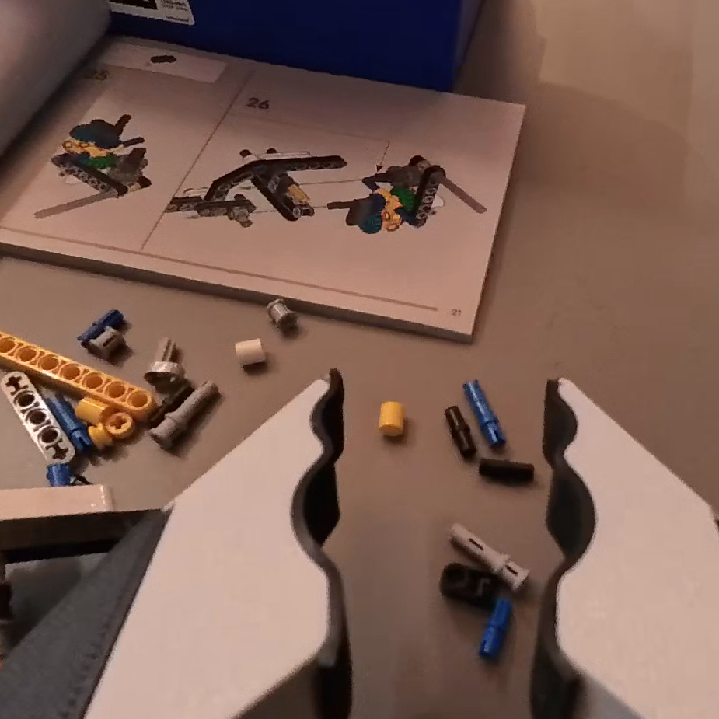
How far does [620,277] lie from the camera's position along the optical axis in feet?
0.723

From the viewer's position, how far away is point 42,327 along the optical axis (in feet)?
0.738

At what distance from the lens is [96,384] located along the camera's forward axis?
0.670ft

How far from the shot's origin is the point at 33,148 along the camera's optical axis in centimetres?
27.3

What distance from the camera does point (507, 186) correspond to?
0.808 feet

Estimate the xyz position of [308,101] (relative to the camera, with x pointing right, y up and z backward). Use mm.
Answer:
(-18, 105, -284)

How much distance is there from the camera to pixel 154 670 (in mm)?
69

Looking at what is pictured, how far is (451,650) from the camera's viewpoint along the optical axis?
0.151m

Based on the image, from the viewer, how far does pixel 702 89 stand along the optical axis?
28.2 centimetres

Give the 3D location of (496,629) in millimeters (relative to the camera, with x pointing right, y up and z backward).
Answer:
(35, -69, -147)

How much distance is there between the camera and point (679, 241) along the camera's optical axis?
228 millimetres

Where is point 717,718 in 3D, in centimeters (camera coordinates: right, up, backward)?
(3.7, -3.7, -5.6)
